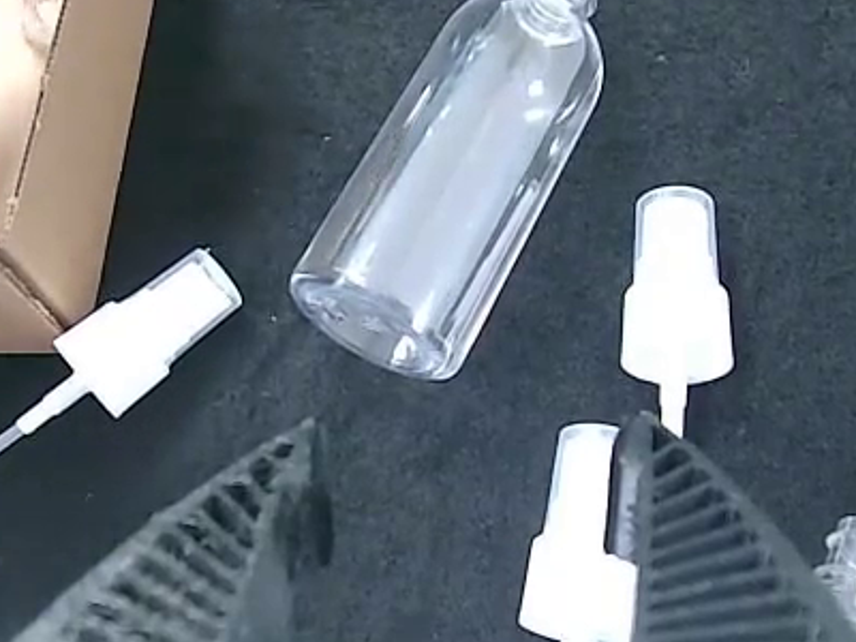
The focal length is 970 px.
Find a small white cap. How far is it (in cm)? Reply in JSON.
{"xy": [123, 349], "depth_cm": 21.6}
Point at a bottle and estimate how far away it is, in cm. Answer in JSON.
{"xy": [403, 270], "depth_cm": 20.0}
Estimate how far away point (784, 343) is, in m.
0.214
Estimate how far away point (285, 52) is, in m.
0.261
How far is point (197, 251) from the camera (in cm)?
23.1
